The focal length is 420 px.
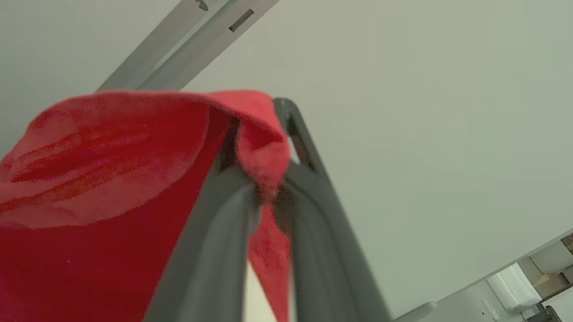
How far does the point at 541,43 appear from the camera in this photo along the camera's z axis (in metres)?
0.56

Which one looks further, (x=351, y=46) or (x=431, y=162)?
(x=431, y=162)

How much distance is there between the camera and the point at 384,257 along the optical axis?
857 millimetres

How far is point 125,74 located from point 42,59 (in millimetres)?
90

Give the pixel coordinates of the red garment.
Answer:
[34, 223]

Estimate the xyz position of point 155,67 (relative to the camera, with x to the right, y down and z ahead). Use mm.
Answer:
(-152, -108, 460)

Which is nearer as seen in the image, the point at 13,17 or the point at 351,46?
the point at 13,17

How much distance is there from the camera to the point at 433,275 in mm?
958

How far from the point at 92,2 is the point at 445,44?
42.3 centimetres

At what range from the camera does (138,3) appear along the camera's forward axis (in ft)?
1.32

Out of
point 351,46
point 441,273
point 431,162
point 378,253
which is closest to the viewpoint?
point 351,46

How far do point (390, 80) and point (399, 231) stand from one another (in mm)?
357

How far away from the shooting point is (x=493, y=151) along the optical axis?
70.1 centimetres

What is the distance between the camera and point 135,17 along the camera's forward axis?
41.3 cm

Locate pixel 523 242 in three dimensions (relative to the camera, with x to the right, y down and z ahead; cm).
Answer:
(50.1, 17.0, 94.6)

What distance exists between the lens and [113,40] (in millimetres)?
426

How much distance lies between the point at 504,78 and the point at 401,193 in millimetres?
242

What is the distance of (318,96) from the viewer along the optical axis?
0.54 metres
